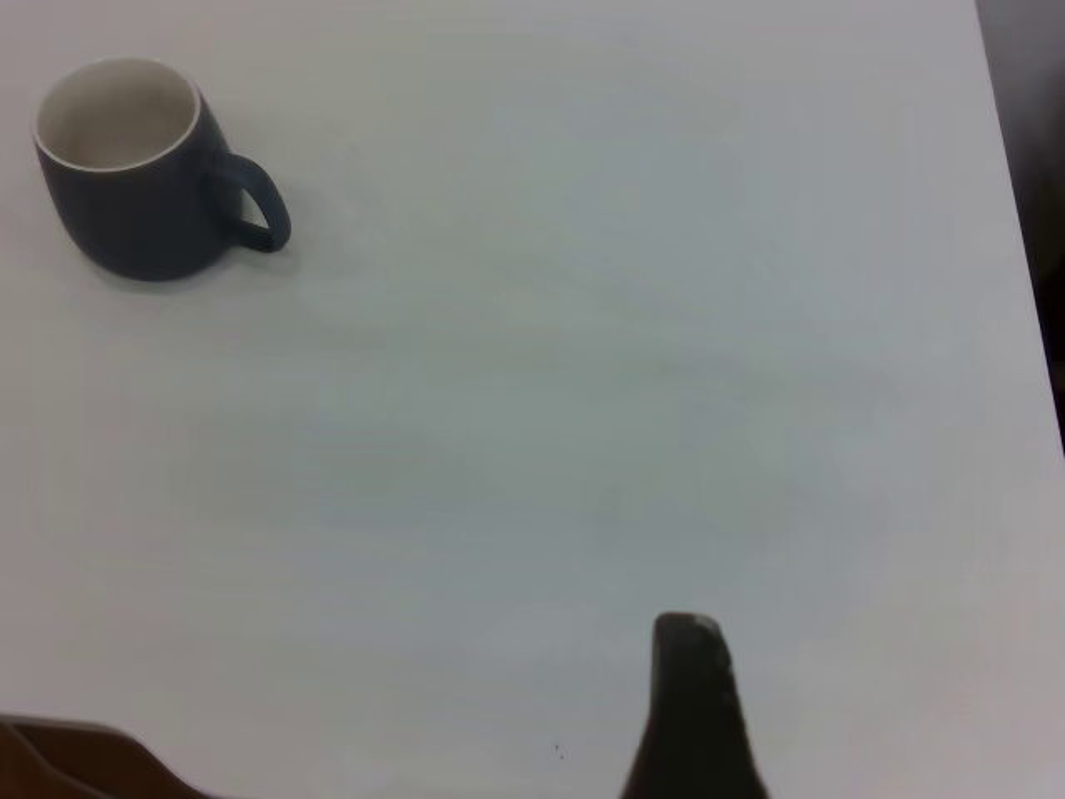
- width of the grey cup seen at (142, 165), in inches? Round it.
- 4 inches.
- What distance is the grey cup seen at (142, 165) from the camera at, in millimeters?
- 476 millimeters.
